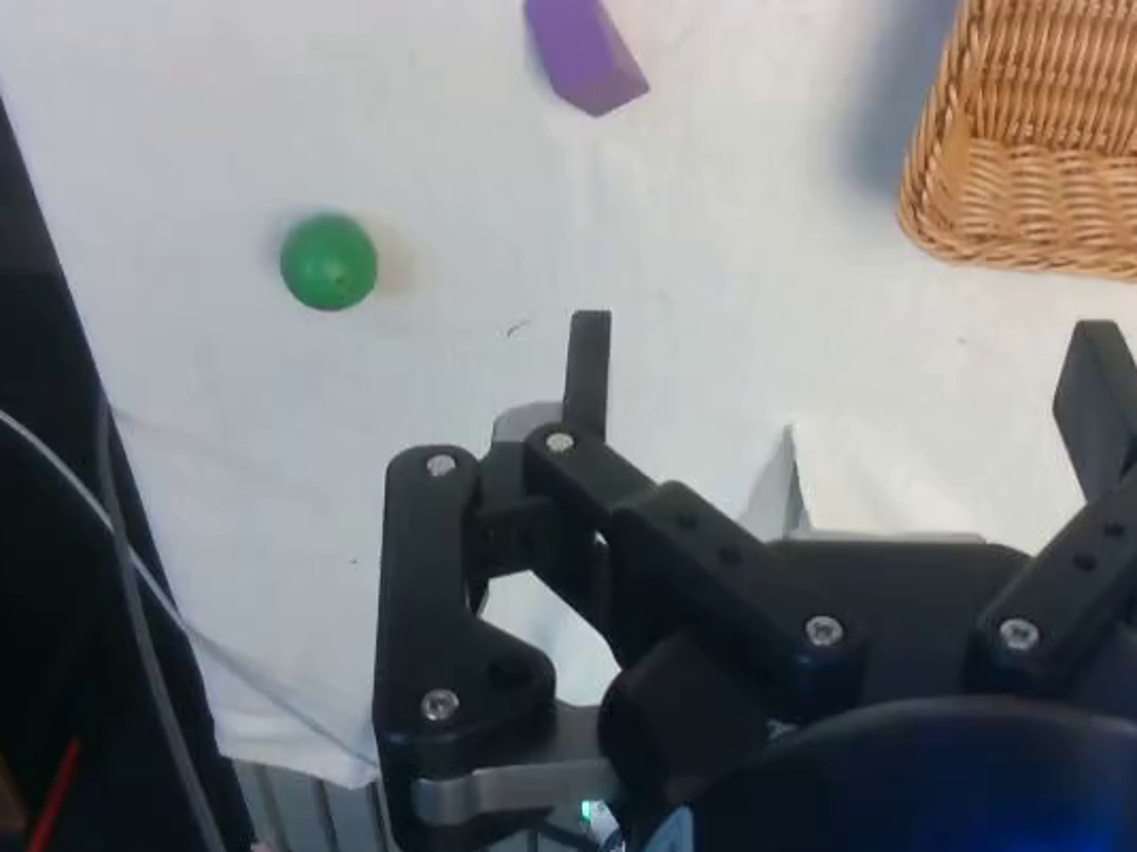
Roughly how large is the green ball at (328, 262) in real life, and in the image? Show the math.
Physical size ≈ 4.2 cm
Edges: (281, 262), (377, 262)
Size in the image = 377 - 281 = 96 px
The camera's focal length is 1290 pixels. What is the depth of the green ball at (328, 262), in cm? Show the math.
Distance from the camera = focal length * physical size / size in the image = 1290 * 4.2 / 96 = 56.4 cm
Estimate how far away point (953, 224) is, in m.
0.532
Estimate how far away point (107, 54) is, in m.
0.563
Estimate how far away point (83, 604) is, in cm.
134.0
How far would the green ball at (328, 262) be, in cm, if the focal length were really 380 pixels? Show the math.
Distance from the camera = focal length * physical size / size in the image = 380 * 4.2 / 96 = 16.6 cm
